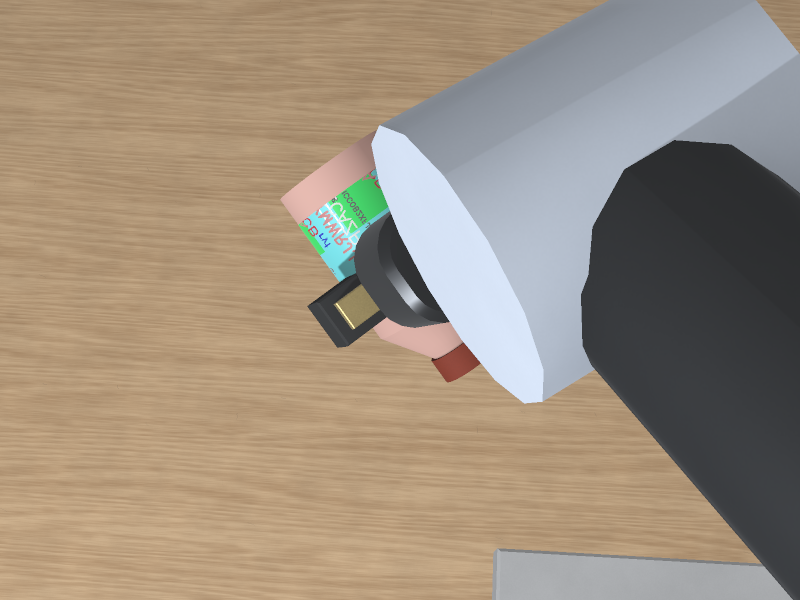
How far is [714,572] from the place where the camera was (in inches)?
26.73

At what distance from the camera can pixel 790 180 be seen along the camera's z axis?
0.926ft

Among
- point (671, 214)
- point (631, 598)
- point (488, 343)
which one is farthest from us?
point (631, 598)

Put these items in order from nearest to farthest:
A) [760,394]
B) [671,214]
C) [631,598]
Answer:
[760,394] < [671,214] < [631,598]

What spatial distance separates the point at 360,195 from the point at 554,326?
249mm

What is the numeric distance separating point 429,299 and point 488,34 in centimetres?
133.9

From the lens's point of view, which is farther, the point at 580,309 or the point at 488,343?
the point at 488,343

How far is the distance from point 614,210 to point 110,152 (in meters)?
1.456

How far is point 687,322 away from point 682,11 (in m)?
0.092

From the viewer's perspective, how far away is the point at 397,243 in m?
0.427

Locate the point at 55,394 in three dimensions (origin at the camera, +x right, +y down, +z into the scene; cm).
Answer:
(-47.5, 13.0, 150.8)

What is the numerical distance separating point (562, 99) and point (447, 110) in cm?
2.9

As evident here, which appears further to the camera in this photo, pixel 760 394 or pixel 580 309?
pixel 580 309

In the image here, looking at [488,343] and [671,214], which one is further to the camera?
[488,343]

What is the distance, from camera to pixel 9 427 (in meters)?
1.493

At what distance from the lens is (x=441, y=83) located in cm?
166.8

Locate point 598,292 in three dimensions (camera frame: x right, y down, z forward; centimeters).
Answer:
(4.8, -0.2, 26.4)

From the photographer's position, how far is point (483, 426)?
1503 millimetres

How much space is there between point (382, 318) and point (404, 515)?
3.335 ft

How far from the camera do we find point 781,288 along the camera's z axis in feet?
0.769

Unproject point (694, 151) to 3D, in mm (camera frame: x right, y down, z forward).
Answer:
(72, -36, 267)

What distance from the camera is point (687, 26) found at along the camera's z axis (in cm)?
28.1

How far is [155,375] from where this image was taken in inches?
59.79
